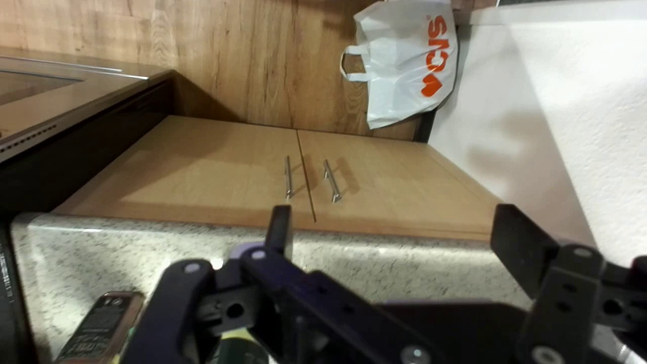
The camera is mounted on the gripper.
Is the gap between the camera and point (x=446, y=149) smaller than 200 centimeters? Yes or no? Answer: Yes.
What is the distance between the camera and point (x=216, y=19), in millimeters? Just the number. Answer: 1160
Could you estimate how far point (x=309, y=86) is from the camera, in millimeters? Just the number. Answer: 1277
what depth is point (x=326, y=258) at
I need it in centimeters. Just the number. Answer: 54.4
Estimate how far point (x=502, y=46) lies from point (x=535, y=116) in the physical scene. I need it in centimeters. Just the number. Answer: 25.9
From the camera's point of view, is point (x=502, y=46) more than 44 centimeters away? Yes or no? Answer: Yes.
